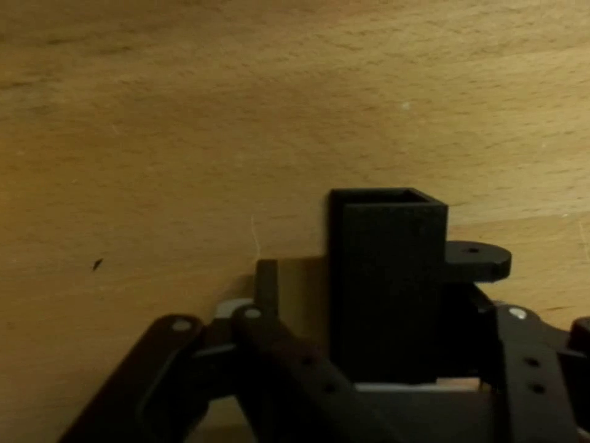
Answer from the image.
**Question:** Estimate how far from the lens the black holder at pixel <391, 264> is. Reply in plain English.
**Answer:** Maybe 145 millimeters.

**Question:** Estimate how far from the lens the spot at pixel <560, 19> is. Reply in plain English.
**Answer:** 158 millimeters, roughly.

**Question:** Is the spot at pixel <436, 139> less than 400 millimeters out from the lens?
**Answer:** Yep

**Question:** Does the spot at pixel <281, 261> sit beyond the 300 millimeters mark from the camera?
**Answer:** Nope

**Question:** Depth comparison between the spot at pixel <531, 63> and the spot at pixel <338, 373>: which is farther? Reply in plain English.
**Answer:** It would be the spot at pixel <531, 63>.

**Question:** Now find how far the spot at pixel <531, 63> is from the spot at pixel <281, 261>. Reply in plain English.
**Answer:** Close to 113 millimeters.

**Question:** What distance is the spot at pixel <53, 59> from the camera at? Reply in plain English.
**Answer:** Close to 154 millimeters.

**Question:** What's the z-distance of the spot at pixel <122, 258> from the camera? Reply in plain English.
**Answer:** Maybe 172 millimeters.

